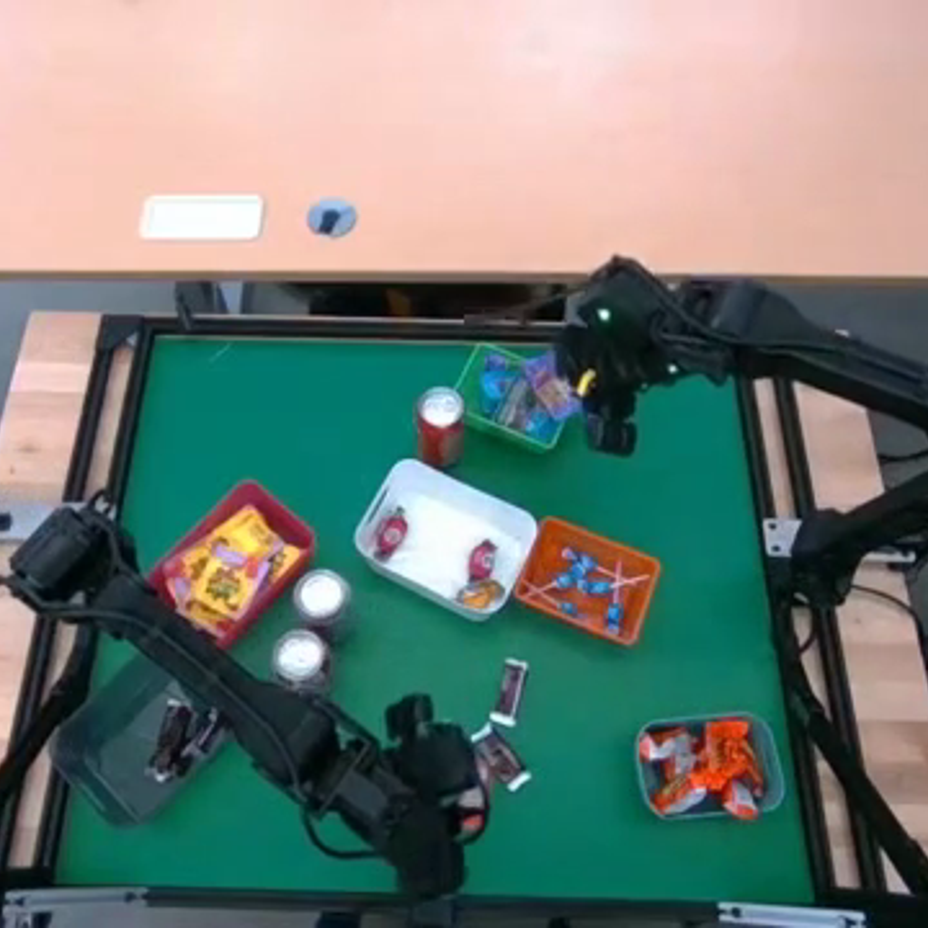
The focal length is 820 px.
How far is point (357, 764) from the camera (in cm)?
69.0
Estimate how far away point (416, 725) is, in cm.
81.3
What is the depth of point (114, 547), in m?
0.676
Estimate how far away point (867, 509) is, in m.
0.852
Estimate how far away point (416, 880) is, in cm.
74.3
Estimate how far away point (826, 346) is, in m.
0.677
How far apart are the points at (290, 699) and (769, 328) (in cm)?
50.4
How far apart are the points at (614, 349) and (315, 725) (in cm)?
45.2
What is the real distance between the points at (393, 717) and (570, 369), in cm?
39.5
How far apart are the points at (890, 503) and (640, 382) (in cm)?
27.4
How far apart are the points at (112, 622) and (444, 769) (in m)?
0.319
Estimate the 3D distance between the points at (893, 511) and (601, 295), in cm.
36.2
